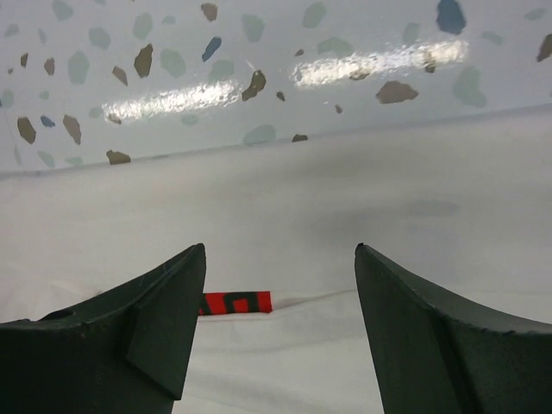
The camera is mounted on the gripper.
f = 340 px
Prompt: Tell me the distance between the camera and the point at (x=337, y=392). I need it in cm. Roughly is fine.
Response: Around 24 cm.

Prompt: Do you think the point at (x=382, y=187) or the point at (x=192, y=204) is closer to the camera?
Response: Going with the point at (x=382, y=187).

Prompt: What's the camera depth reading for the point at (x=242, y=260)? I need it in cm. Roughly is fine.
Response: Approximately 23 cm.

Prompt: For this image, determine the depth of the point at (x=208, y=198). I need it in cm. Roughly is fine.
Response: It's roughly 23 cm from the lens.

